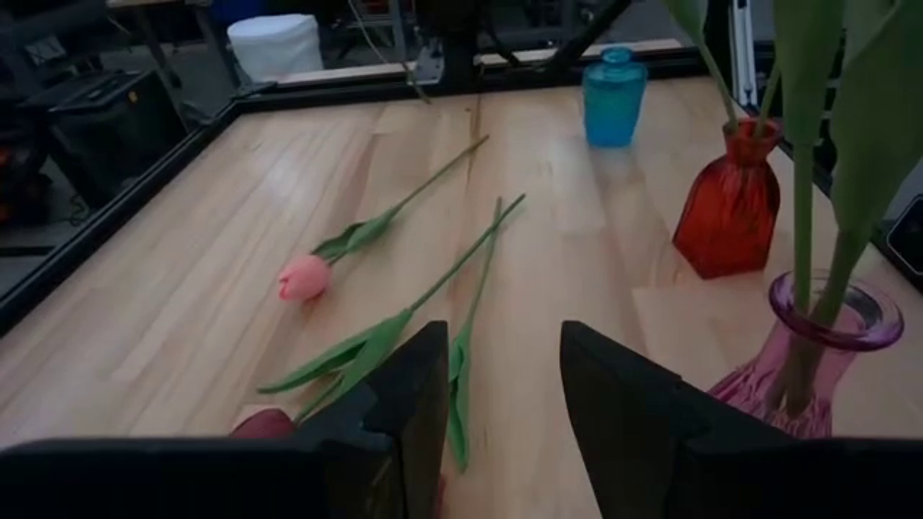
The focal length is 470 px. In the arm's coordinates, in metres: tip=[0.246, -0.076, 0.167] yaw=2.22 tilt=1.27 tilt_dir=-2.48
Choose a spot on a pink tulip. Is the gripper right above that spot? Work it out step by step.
Pink tulip: at (305, 277)
Going straight down, the gripper lands: below the picture
Gap right in the picture: about -0.147 m
Gap up in the picture: about 0.215 m
Picture right, in the arm's axes = (cos(yaw), sin(yaw)) = (cos(2.22), sin(2.22)) = (-0.605, 0.797)
Picture up, in the arm's axes = (-sin(yaw), cos(yaw)) = (-0.797, -0.605)
Move = gap right * picture right + gap up * picture up = -0.147 * (-0.605, 0.797) + 0.215 * (-0.797, -0.605) = (-0.082, -0.247) m
New position = tip + move = (0.246, -0.076) + (-0.082, -0.247) = (0.164, -0.323) m
Length of the move = sqrt((-0.082)^2 + (-0.247)^2) = 0.260 m
Lined up (within 0.02 m)? 0.260 >= 0.02, so no
